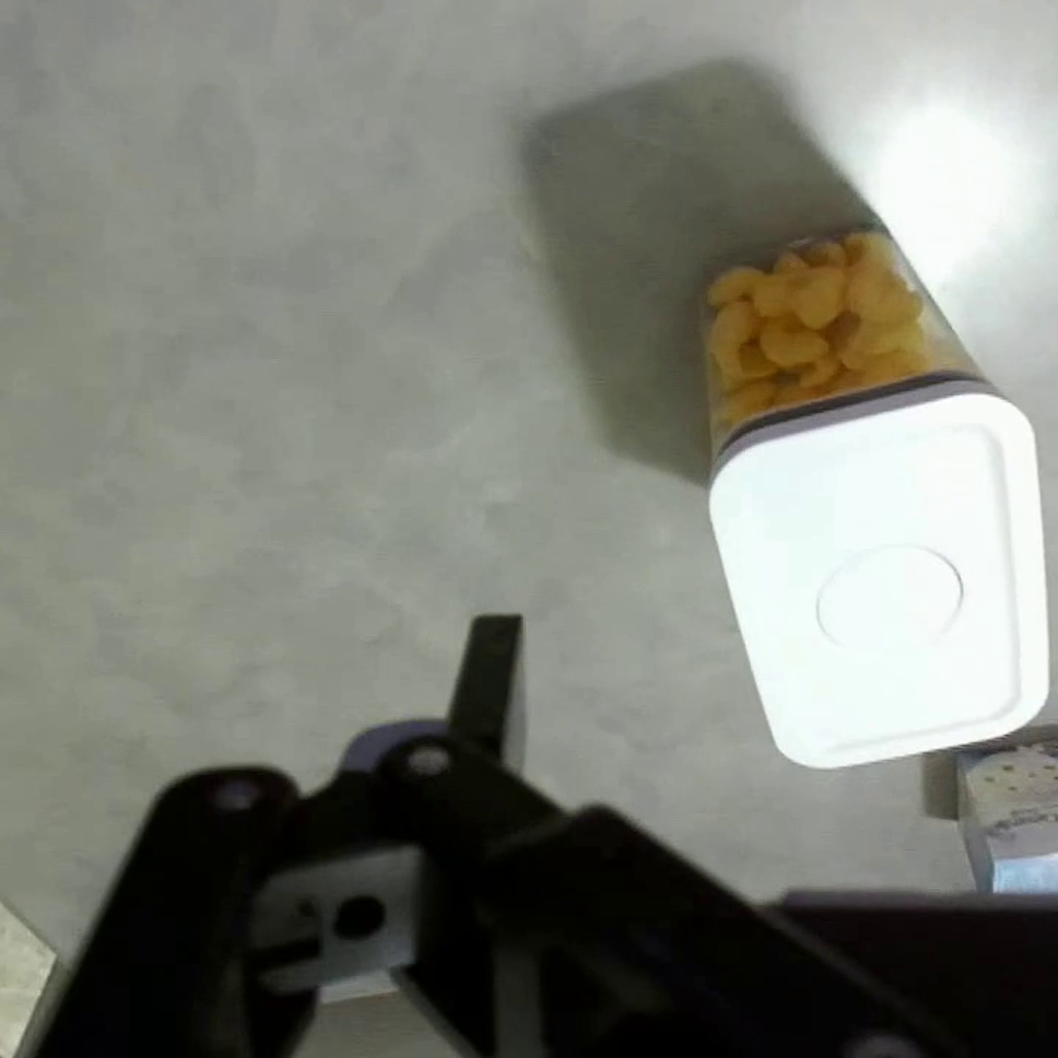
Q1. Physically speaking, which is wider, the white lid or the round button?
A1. the white lid

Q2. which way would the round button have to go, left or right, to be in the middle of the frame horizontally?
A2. left

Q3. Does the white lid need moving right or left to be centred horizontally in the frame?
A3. left

